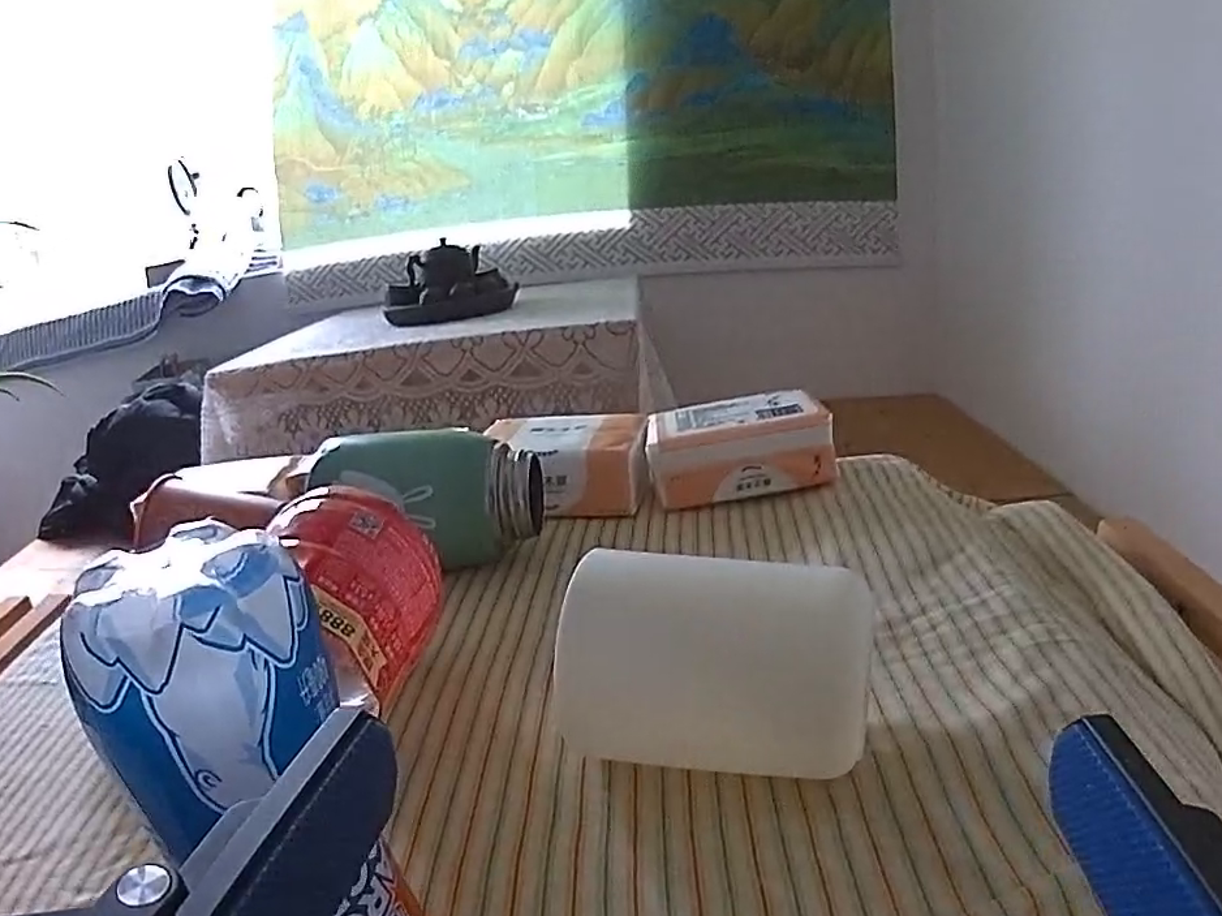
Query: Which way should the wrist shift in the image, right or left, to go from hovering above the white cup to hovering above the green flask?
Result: left
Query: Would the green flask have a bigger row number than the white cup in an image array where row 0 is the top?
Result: no
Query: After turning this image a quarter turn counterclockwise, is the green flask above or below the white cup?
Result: below
